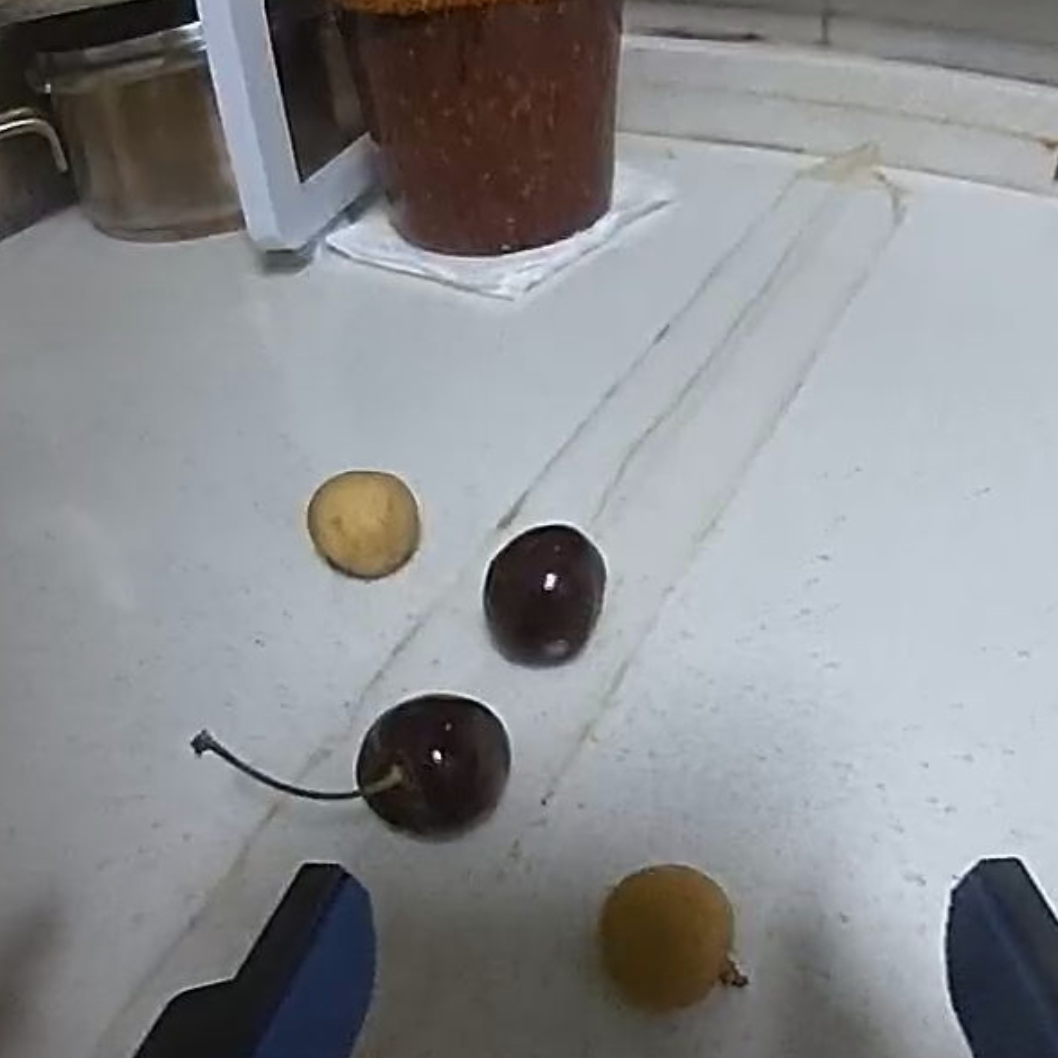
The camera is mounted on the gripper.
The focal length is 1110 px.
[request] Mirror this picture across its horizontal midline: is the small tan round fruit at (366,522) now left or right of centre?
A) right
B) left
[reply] B
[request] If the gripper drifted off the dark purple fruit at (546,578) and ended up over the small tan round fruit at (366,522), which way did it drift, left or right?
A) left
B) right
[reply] A
